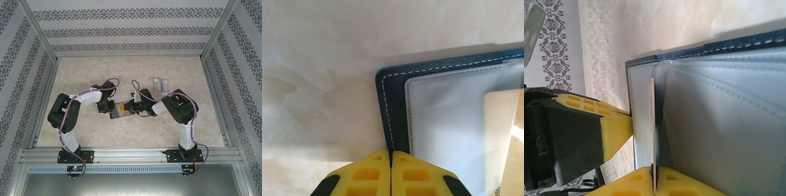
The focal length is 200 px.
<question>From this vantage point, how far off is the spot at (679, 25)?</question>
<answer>3.7 inches</answer>
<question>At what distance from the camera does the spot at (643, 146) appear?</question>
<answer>5.8 inches</answer>
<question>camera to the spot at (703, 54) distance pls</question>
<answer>3.1 inches</answer>
